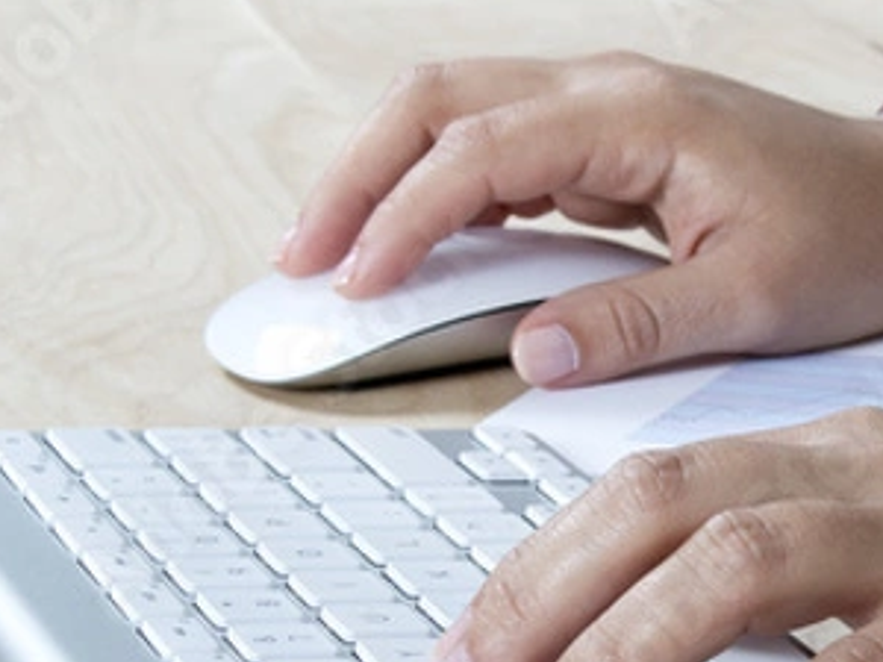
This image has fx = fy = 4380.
Quick question, how long is the computer mouse at (x=413, y=310) in cm? No need to be exact. Spell it out.
Answer:
Ten centimetres.
Depth estimate for the computer mouse at (x=413, y=310), please. Measure in cm. No need to be exact. Spell it out.
Answer:
Ninety-eight centimetres.
